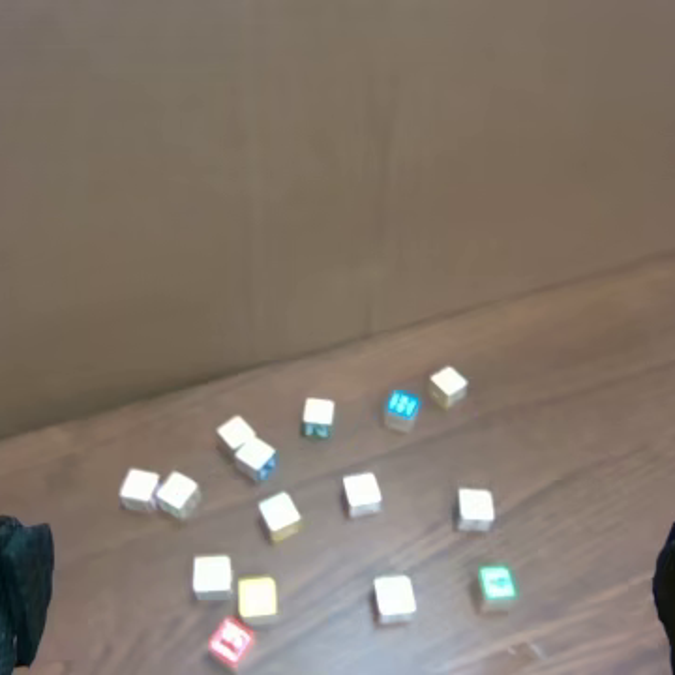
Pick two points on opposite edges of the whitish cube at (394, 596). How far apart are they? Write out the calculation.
True size ≈ 3.7 cm
Opposite edges: (392, 577), (398, 621)
Size in the image = √((398 − 392)² + (621 − 577)²) = 44 px
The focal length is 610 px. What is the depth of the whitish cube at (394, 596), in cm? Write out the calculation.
Distance = focal length × true size ÷ size in the image = 610 × 3.7 ÷ 44 = 51.3 cm
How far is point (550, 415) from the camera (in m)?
0.711
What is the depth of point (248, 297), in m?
0.660
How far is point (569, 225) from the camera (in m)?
0.778
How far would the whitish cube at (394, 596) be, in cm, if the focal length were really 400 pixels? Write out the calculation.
Distance = focal length × true size ÷ size in the image = 400 × 3.7 ÷ 44 = 33.6 cm
